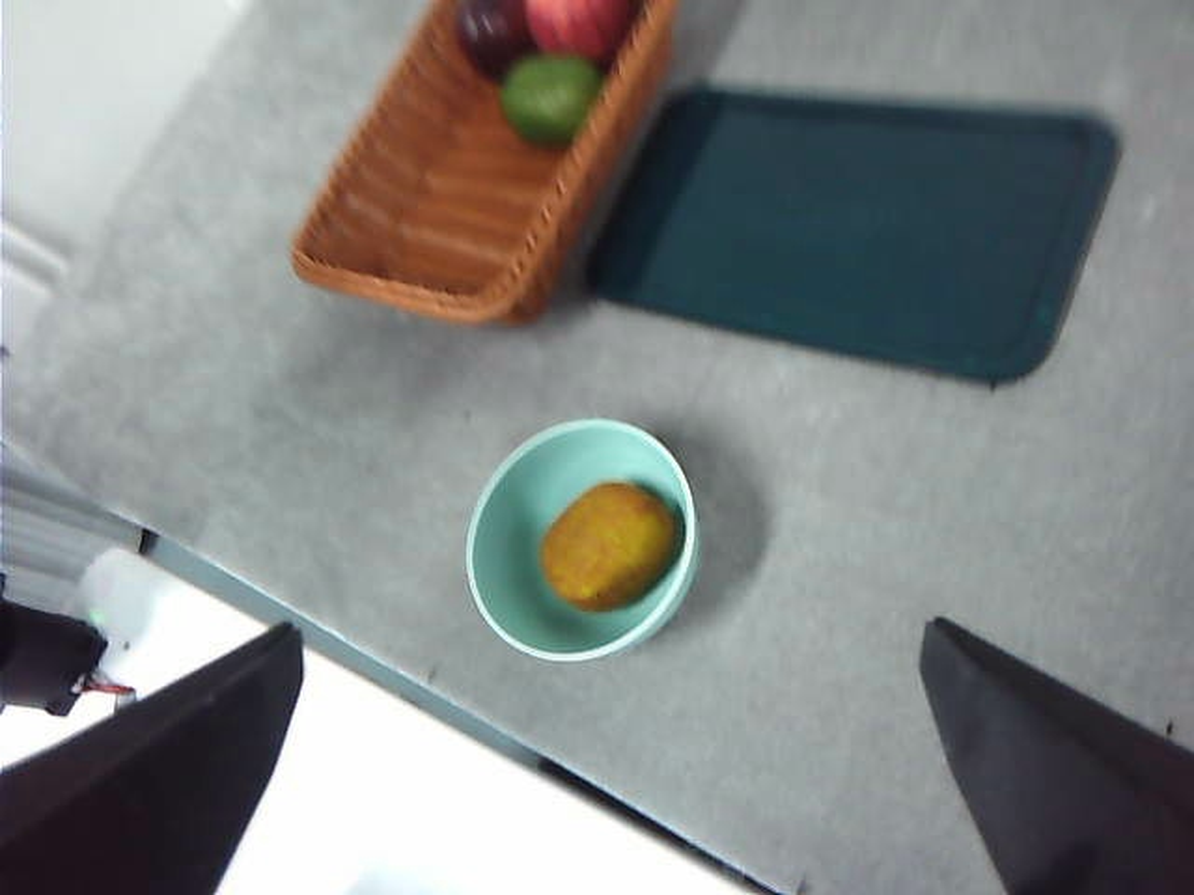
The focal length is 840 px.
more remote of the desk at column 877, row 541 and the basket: basket
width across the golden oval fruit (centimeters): 7.2
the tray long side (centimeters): 26.7
